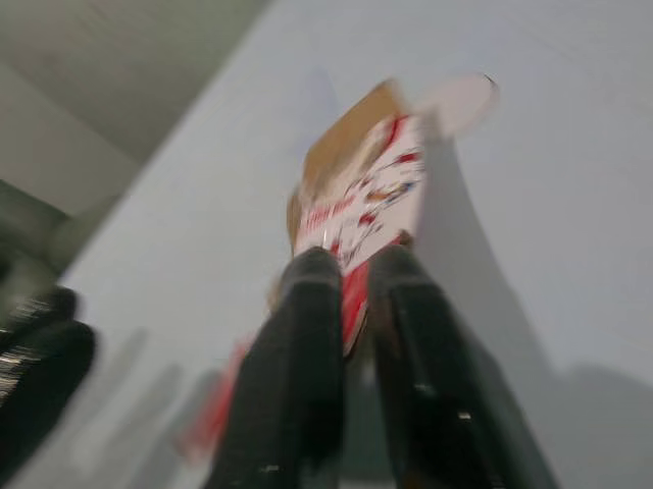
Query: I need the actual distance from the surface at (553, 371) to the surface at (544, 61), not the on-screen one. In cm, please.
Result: 14.2 cm
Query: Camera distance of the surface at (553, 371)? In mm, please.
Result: 112 mm
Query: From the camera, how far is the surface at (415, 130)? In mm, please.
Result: 164 mm
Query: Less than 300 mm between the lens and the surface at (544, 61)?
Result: yes
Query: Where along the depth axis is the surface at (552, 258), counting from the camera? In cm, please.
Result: 13.0 cm
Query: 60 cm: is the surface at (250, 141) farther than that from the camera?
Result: no
